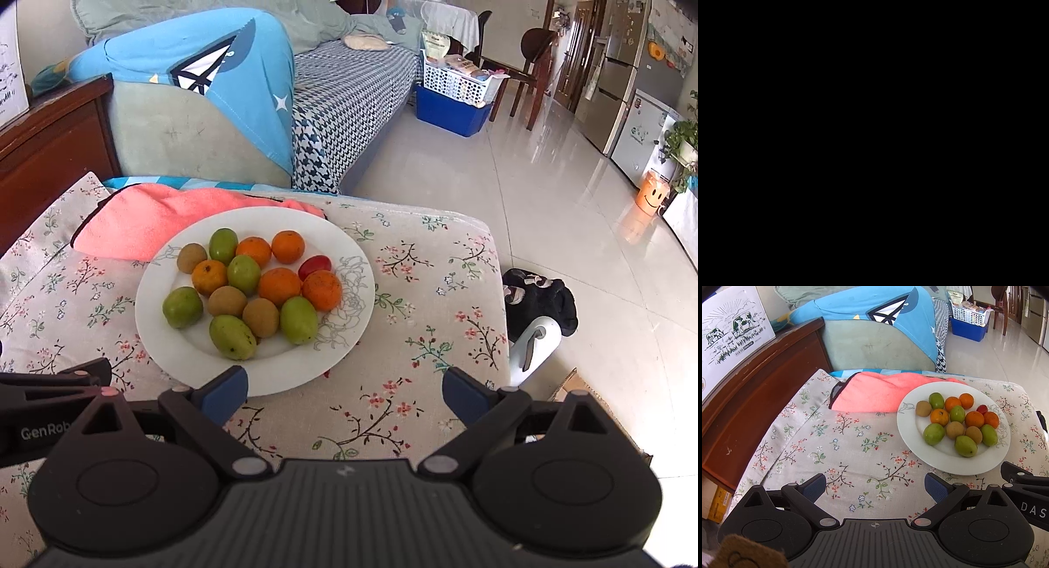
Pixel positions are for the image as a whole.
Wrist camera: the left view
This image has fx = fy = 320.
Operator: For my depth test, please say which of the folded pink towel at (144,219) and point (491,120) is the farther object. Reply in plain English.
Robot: Of the folded pink towel at (144,219) and point (491,120), the more remote from the camera is point (491,120).
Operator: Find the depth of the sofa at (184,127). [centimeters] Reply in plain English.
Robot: The sofa at (184,127) sits 36.9 centimeters from the camera.
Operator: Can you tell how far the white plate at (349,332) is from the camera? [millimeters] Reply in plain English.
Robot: From the lens, the white plate at (349,332) is about 241 millimeters away.
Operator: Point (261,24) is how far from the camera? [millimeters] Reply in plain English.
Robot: The depth of point (261,24) is 265 millimeters.
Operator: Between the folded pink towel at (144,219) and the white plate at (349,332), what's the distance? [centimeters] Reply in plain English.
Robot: The real-world distance between the folded pink towel at (144,219) and the white plate at (349,332) is approximately 25.5 centimeters.
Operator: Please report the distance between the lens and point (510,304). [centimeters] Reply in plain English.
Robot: The z-distance from the camera to point (510,304) is 63.7 centimeters.
